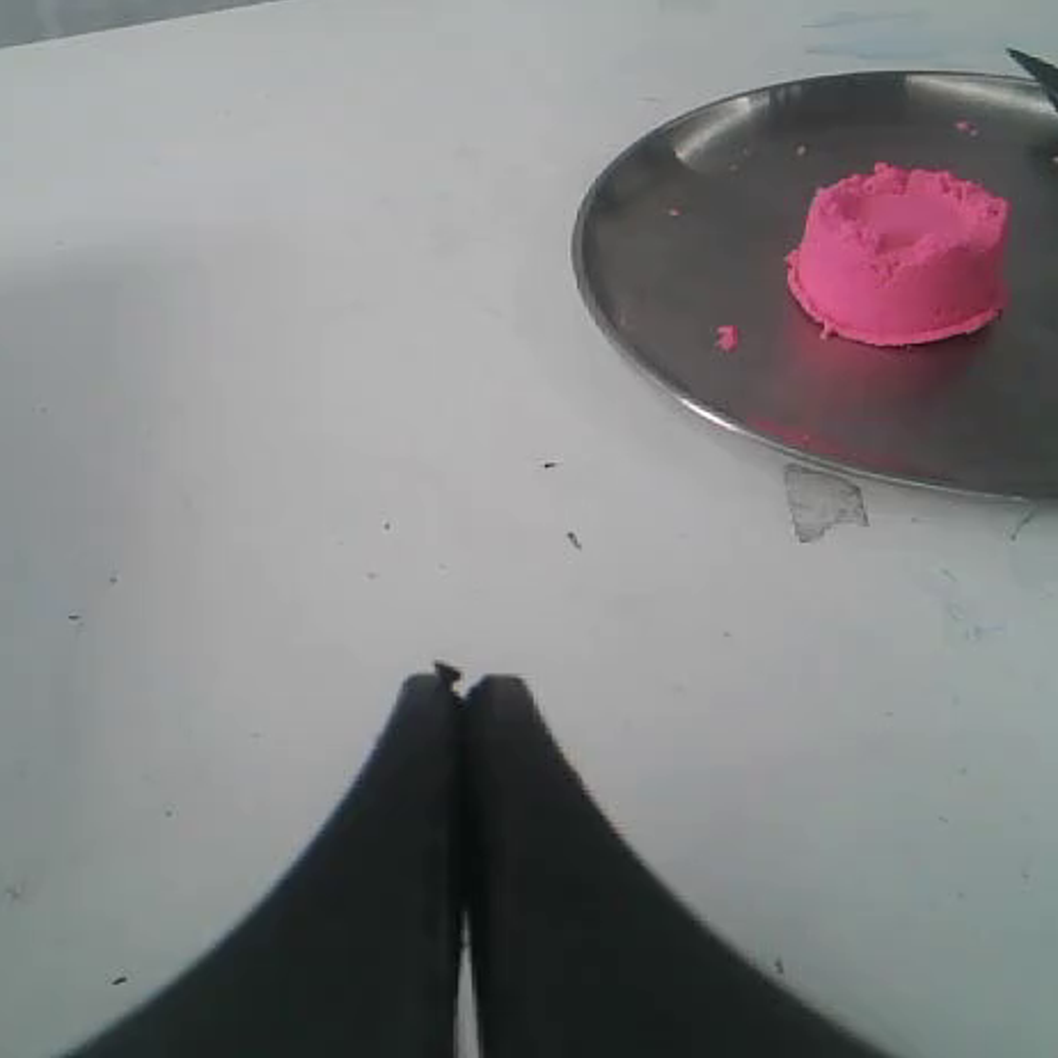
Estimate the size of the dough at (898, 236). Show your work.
Physical span ≈ 6.1 cm
Opposite edges: (893, 347), (902, 169)
Span in the image = √((902 - 893)² + (347 - 169)²) = 178 px
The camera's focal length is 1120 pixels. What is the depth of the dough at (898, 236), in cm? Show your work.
Depth = focal length · physical span / span in the image = 1120 · 6.1 / 178 = 38.4 cm
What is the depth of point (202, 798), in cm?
26.5
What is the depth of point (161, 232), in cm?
48.1
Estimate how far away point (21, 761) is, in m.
0.277
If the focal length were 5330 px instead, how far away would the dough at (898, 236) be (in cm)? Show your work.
Depth = focal length · physical span / span in the image = 5330 · 6.1 / 178 = 182.7 cm
